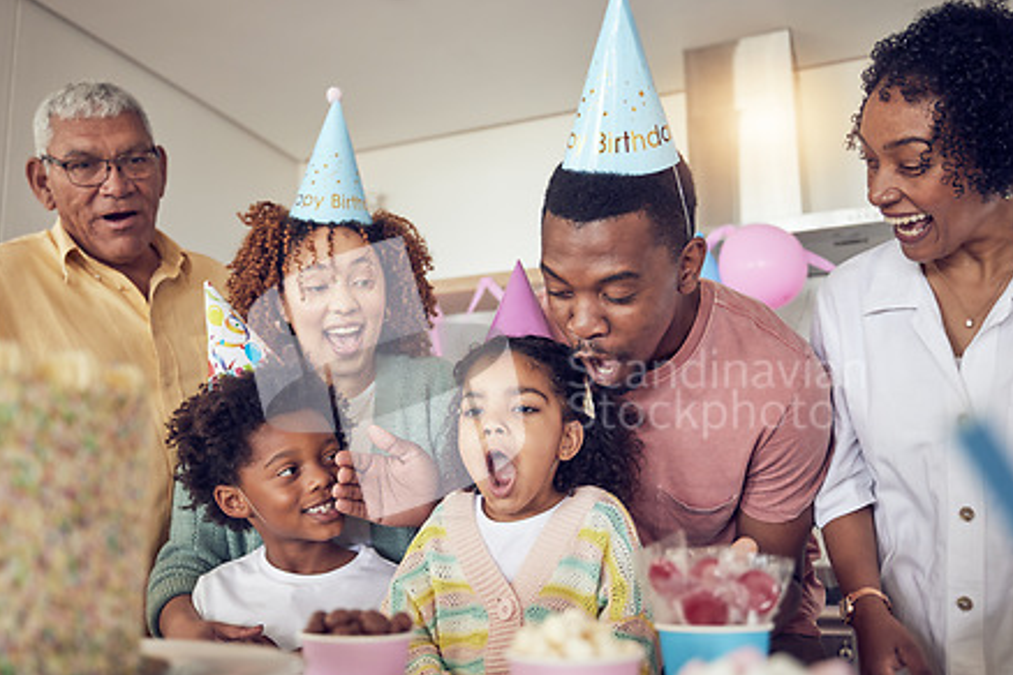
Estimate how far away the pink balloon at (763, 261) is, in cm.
199.5
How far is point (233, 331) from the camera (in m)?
1.371
